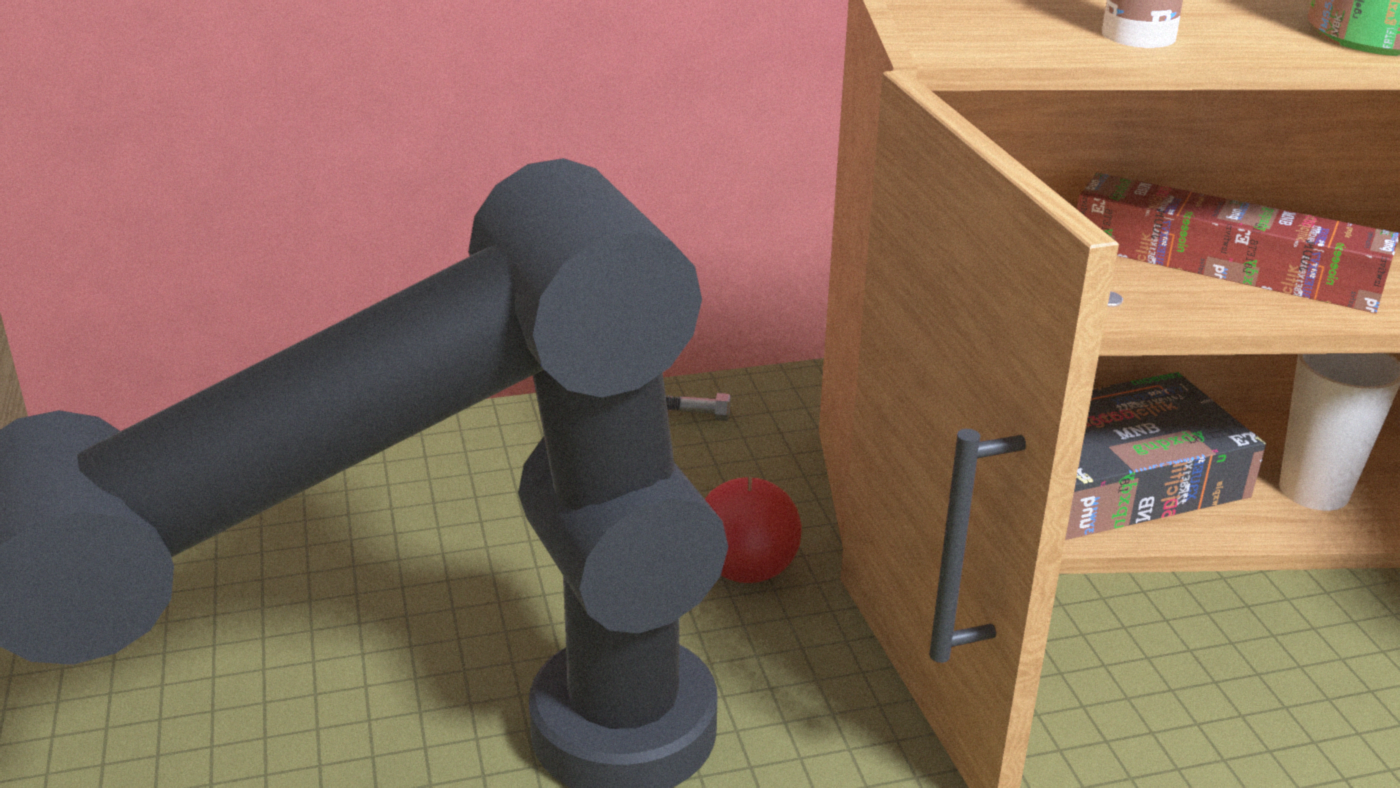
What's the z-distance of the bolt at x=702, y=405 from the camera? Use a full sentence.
As far as I can tell, the bolt at x=702, y=405 is 1179 millimeters from the camera.

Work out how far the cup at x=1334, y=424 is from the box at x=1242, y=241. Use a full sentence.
The direct distance between the cup at x=1334, y=424 and the box at x=1242, y=241 works out to 154 millimeters.

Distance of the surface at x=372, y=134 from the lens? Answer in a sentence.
The camera's distance to the surface at x=372, y=134 comes out to 1437 millimeters.

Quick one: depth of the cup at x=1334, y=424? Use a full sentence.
The distance between the lens and the cup at x=1334, y=424 is 1027 millimeters.

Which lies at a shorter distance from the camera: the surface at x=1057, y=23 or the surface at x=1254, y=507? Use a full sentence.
In the depth comparison of the surface at x=1057, y=23 and the surface at x=1254, y=507, the closer one is the surface at x=1057, y=23.

